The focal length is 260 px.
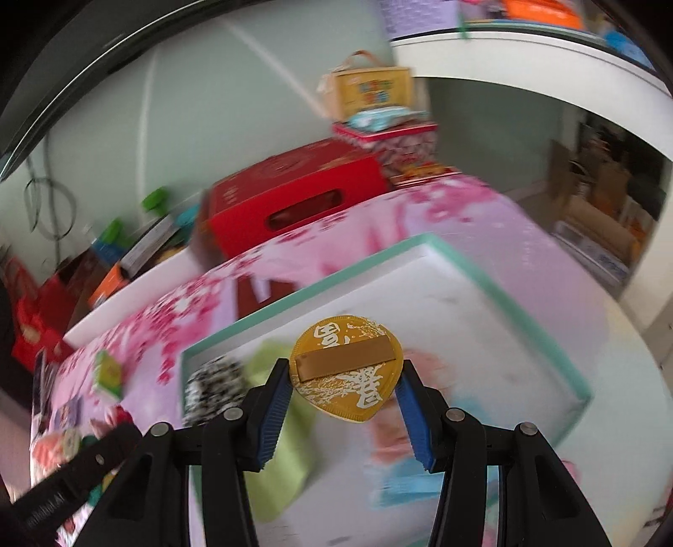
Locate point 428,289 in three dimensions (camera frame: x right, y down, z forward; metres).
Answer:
(0.086, -0.007, 0.244)

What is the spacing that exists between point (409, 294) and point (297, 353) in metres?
0.161

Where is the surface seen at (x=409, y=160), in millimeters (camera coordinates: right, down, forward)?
(157, -311, 519)

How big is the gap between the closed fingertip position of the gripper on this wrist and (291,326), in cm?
13.3

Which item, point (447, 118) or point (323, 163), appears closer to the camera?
point (323, 163)

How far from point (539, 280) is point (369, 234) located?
21.4cm

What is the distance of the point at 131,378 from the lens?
250 millimetres

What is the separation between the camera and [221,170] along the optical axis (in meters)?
0.550

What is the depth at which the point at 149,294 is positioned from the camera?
14.04 inches

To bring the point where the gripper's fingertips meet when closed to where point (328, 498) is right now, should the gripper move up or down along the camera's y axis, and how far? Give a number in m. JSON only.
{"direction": "down", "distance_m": 0.106}

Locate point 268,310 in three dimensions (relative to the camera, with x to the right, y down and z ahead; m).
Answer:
(-0.070, 0.013, 0.243)

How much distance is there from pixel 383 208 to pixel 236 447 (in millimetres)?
347

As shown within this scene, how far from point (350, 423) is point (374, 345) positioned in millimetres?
99

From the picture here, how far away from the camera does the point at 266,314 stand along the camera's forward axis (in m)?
0.244

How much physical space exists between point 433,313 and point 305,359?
15.3 centimetres

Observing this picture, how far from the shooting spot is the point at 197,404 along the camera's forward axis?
16.4 centimetres

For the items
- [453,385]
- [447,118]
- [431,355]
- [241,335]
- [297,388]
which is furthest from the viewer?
[447,118]

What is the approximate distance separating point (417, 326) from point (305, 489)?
0.164 meters

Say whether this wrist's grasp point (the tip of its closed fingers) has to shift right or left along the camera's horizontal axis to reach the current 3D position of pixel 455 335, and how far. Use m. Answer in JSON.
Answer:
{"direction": "right", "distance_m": 0.097}

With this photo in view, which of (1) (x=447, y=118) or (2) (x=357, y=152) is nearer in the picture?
(2) (x=357, y=152)

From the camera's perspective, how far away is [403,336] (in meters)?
0.218

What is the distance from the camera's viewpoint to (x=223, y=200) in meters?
0.431

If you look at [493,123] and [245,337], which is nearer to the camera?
[245,337]

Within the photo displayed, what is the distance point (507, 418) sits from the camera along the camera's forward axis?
14.7 cm

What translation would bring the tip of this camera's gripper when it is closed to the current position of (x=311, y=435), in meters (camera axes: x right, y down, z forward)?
(-0.024, 0.069, 0.048)

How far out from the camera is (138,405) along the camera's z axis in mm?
221

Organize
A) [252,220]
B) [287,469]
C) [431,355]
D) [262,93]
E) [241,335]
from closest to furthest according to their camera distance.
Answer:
[287,469], [431,355], [241,335], [252,220], [262,93]
